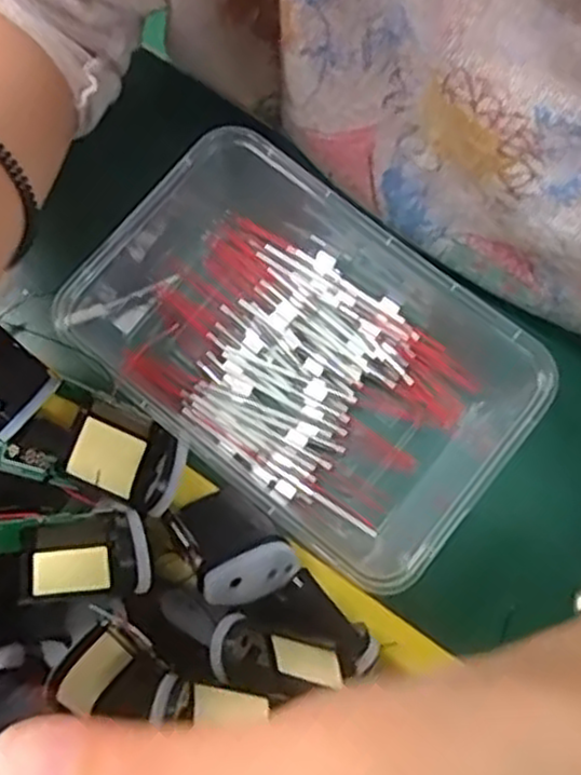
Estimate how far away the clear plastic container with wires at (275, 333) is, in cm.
32.1
